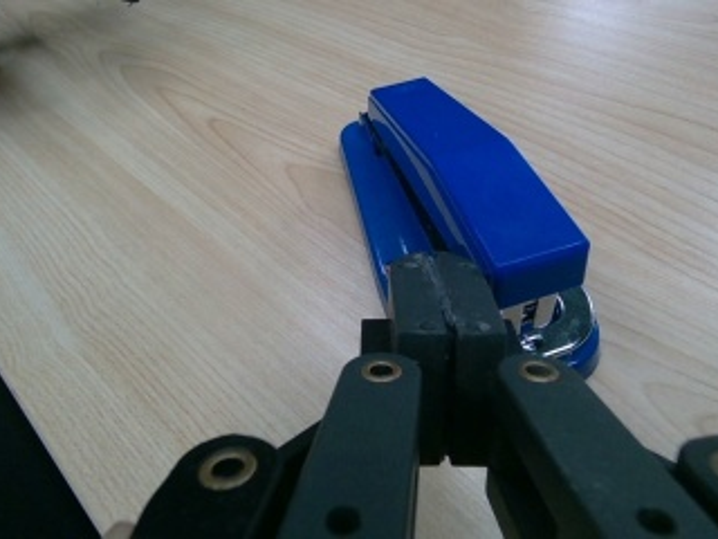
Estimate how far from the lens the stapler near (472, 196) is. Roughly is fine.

10 cm

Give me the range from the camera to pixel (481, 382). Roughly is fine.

8 cm

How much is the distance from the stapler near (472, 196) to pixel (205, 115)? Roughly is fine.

19 cm

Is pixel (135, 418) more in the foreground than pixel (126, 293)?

yes

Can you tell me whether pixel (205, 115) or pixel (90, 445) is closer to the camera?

pixel (90, 445)

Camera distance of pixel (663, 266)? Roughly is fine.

16 cm

